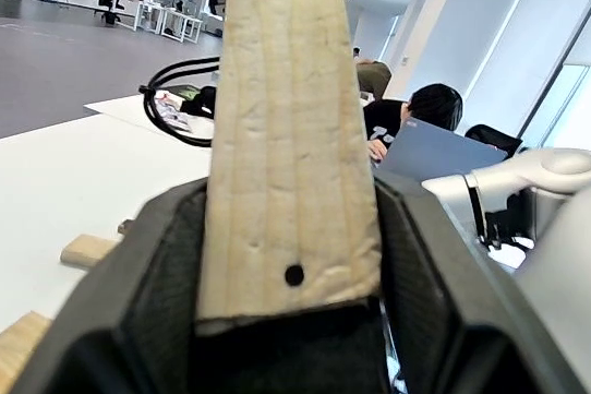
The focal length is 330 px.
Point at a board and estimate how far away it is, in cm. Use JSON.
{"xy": [292, 240], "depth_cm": 7.3}
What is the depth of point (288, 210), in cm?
7.5
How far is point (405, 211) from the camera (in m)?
0.065
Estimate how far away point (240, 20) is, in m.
0.098
